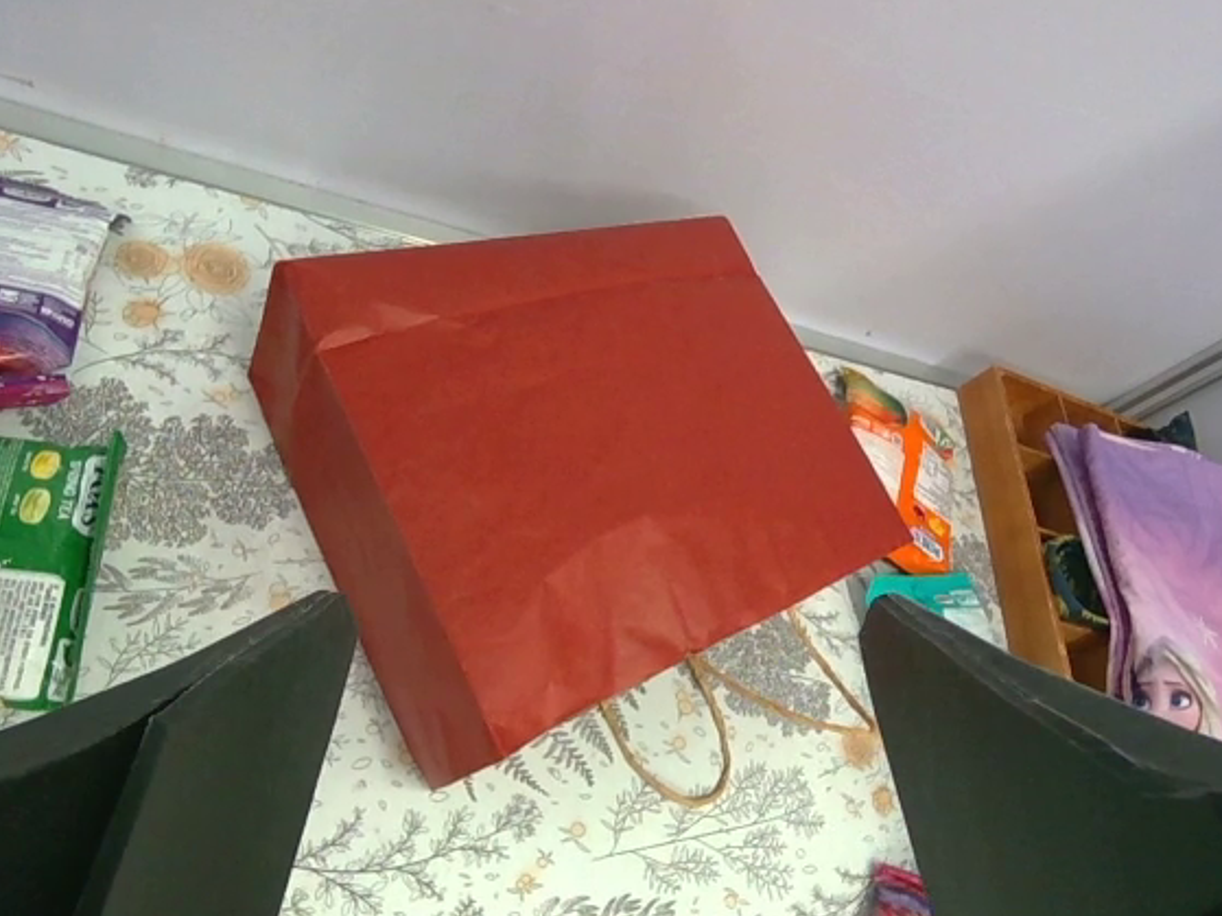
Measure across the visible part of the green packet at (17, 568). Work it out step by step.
Physical size ≈ 12.9 cm
Opposite edges: (13, 704), (22, 440)
Size in the image = sqrt((22 - 13)^2 + (704 - 440)^2) = 264 px
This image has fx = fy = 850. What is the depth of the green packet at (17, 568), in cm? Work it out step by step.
Distance from the camera = focal length * physical size / size in the image = 850 * 12.9 / 264 = 41.5 cm
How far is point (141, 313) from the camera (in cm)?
49.4
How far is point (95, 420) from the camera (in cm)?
45.7
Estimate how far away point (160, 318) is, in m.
0.498
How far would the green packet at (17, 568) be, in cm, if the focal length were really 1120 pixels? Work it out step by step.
Distance from the camera = focal length * physical size / size in the image = 1120 * 12.9 / 264 = 54.7 cm
